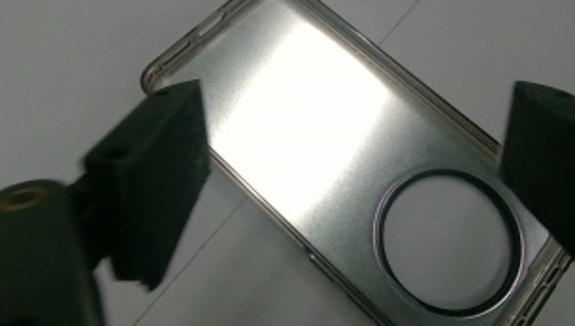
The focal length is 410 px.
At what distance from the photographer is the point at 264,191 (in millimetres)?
160

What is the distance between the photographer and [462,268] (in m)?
0.15

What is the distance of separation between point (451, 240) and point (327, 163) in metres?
0.06

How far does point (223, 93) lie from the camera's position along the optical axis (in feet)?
0.56

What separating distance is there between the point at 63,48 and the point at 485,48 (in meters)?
0.18

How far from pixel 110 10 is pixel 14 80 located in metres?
0.05

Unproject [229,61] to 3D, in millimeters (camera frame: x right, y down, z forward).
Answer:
(-25, -43, 175)

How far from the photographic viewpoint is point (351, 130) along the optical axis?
165mm

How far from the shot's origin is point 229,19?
0.18 meters

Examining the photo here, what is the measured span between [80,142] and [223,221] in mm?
65

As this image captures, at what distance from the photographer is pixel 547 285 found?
0.481 feet

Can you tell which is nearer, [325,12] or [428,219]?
[428,219]

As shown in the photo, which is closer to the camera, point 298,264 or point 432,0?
point 298,264

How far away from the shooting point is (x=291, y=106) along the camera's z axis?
169 millimetres

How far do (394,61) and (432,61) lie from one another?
17 mm

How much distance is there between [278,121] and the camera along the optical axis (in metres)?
0.17

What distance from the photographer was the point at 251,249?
155 mm

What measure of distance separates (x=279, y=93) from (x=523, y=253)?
0.12 meters

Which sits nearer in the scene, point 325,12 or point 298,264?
point 298,264

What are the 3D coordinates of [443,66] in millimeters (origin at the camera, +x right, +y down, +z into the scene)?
(69, -42, 171)

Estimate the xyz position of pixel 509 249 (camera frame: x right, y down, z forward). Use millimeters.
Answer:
(85, 33, 150)
